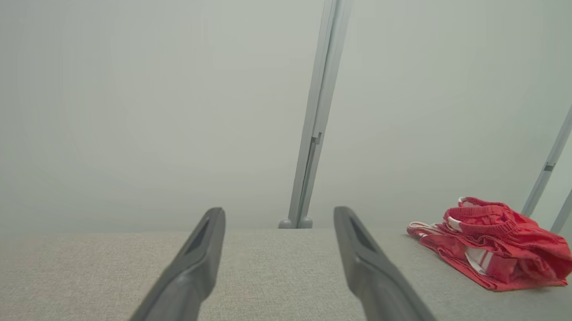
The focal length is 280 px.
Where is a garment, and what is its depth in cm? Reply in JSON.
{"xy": [492, 246], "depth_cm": 40.6}
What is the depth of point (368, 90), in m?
0.753
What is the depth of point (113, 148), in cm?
61.7
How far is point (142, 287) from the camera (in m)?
0.306
